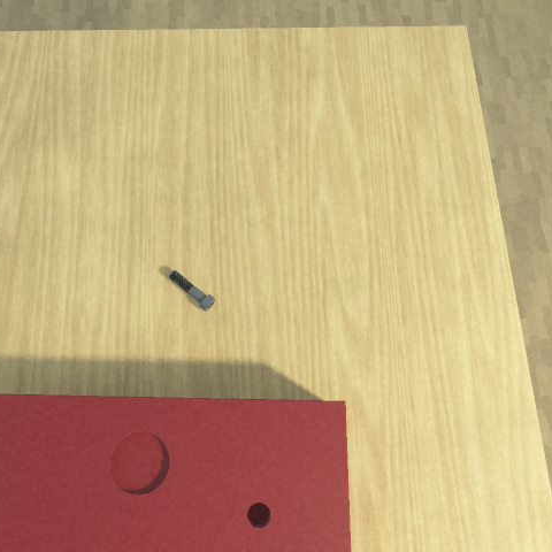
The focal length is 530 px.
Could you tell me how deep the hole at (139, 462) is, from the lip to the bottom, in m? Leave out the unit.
0.003
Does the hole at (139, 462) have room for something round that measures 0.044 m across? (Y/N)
N
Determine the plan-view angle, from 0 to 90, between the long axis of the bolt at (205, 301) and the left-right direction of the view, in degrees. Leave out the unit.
39
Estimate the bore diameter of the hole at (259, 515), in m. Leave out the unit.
0.010
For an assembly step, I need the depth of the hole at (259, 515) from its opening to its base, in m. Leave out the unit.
0.009
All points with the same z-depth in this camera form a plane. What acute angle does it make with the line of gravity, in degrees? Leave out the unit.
73
